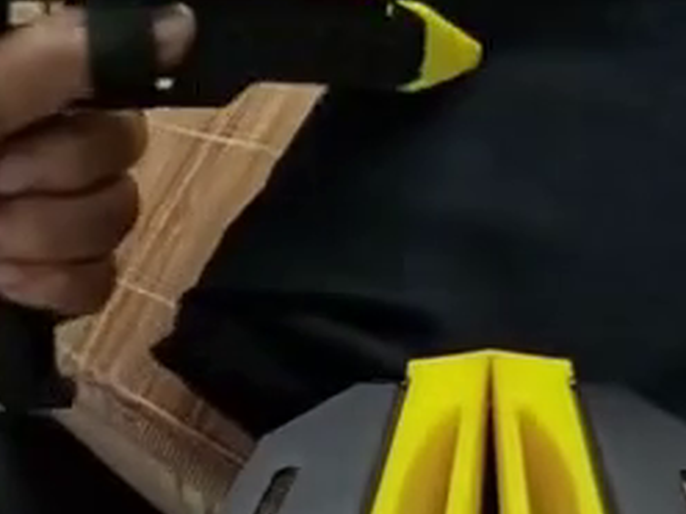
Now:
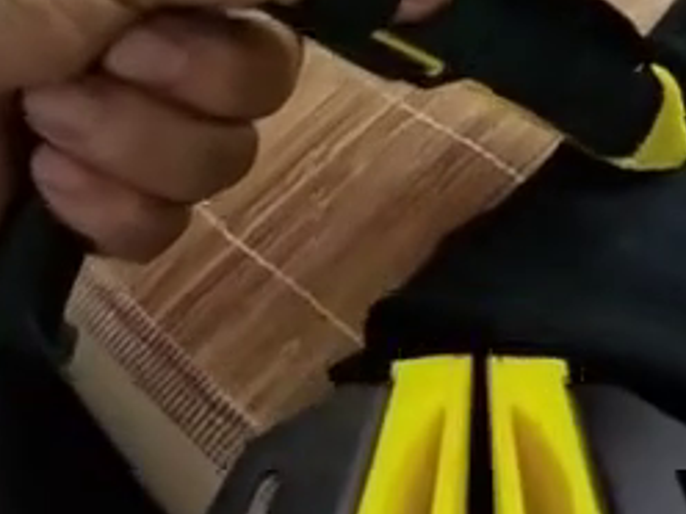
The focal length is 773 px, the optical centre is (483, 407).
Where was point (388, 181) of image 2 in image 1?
[215, 193]
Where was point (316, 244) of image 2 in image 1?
[171, 266]
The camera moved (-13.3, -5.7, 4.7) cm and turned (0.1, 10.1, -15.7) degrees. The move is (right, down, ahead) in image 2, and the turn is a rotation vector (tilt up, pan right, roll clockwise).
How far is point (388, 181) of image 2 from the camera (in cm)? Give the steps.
Same point in image 1: (215, 193)
Lens distortion: too large to triangulate
Depth by eye ≈ 30.7 cm
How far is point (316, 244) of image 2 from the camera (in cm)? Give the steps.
Same point in image 1: (171, 266)
Lens distortion: too large to triangulate
Depth by eye ≈ 30.0 cm
